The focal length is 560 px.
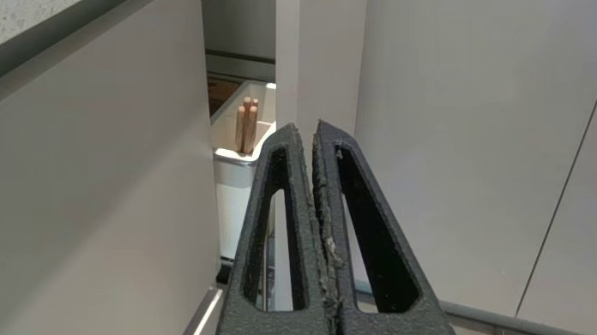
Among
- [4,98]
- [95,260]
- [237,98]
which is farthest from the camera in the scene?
[237,98]

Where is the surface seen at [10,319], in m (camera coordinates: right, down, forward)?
(-0.158, 0.083, 0.291)

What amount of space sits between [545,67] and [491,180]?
0.193 metres

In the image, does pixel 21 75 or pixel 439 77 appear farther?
pixel 439 77

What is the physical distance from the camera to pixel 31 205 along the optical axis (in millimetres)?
289

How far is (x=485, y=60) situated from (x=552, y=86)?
0.091 m

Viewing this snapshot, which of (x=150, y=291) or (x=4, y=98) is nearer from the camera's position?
(x=4, y=98)

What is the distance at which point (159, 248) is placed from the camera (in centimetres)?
45.2

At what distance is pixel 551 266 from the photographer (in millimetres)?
919

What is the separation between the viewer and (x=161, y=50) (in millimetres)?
394

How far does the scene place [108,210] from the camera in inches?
14.36

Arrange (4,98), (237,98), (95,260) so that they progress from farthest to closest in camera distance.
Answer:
(237,98), (95,260), (4,98)

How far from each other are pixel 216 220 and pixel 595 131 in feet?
1.736

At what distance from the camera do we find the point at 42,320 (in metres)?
0.318

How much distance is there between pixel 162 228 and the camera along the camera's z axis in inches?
17.78

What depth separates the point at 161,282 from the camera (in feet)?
1.534

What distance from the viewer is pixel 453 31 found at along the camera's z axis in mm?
754

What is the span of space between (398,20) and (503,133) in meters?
0.221

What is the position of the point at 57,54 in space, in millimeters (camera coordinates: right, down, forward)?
(-132, -61, 291)

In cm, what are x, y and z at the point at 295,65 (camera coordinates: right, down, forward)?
(-0.5, -8.1, 44.5)

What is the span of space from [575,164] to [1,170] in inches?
29.98

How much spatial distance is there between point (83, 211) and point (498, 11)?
58.9 centimetres

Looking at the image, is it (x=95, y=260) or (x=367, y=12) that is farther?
(x=367, y=12)
